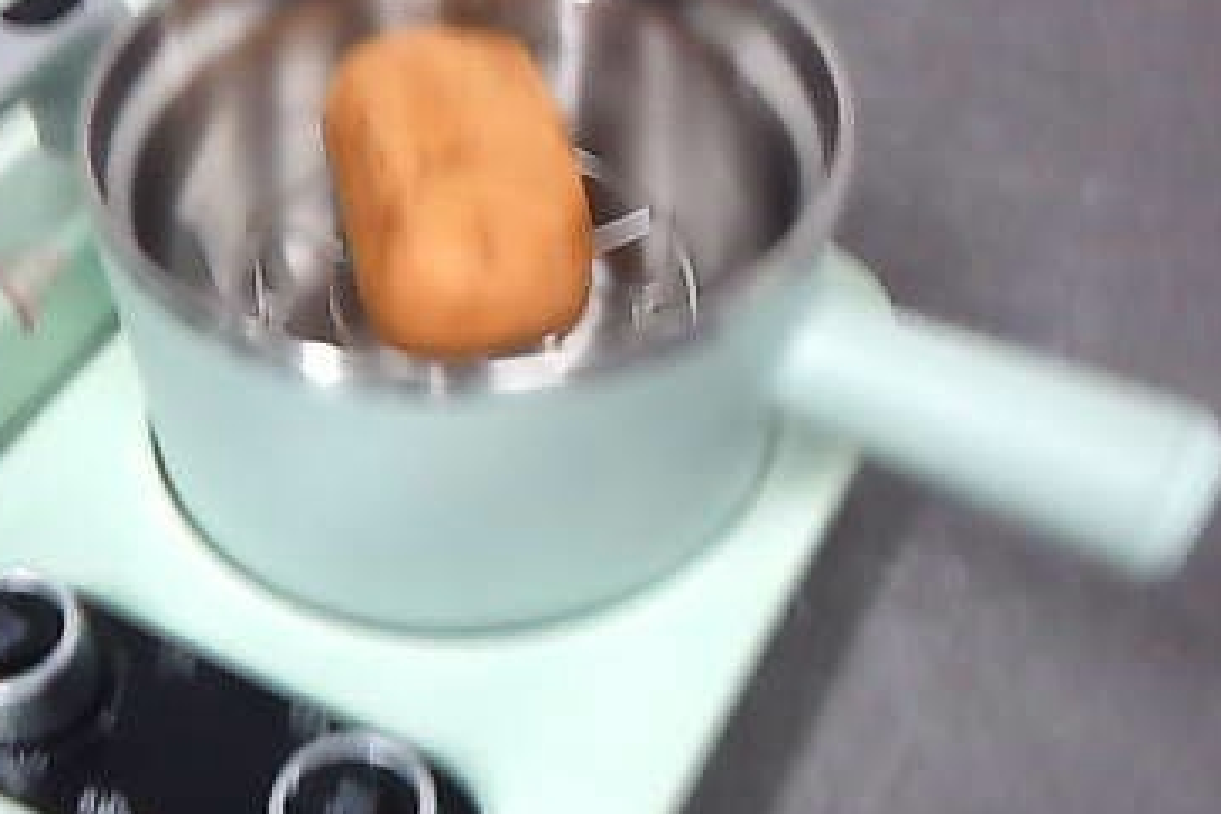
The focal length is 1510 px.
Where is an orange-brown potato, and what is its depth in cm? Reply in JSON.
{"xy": [452, 153], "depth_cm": 30.6}
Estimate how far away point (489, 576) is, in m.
0.32
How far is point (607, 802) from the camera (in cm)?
31.2
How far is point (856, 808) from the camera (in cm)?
37.0
